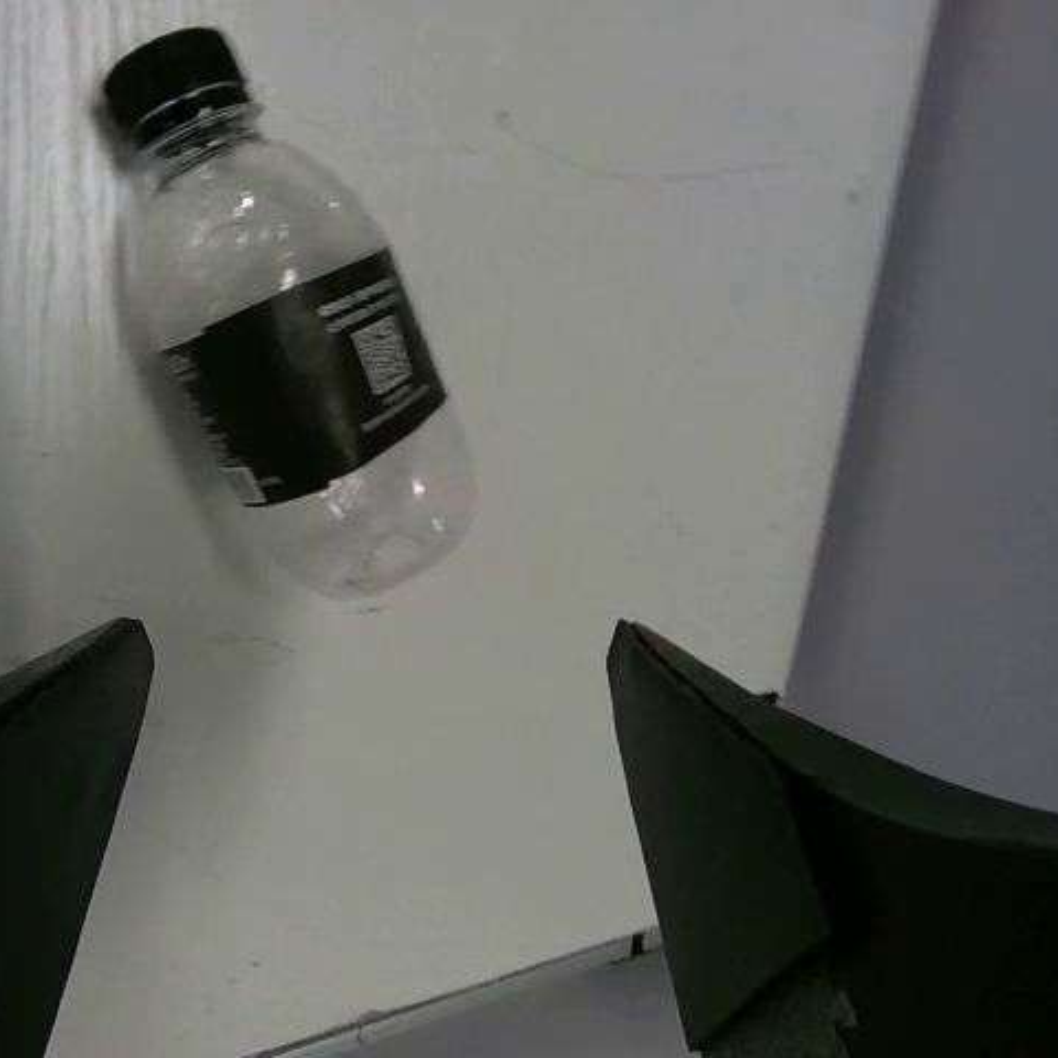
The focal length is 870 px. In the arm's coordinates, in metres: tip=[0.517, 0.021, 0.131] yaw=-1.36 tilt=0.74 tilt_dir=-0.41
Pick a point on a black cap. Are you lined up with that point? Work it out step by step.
Black cap: pixel (184, 76)
Spot straight below the gripper: (236, 518)
Error right in the image ≈ -0.005 m
Error up in the image ≈ 0.101 m
Image right, in the arm's axes = (cos(yaw), sin(yaw)) = (cos(-1.36), sin(-1.36)) = (0.209, -0.978)
Image up, in the arm's axes = (-sin(yaw), cos(yaw)) = (0.978, 0.209)
Move = error right · image right + error up · image up = -0.005 · (0.209, -0.978) + 0.101 · (0.978, 0.209) = (0.098, 0.026) m
Target = tip + move = (0.517, 0.021) + (0.098, 0.026) = (0.615, 0.047) m
Distance to move = √(0.098² + 0.026²) = 0.101 m
Lined up (within 0.02 m)? 0.101 ≥ 0.02, so no
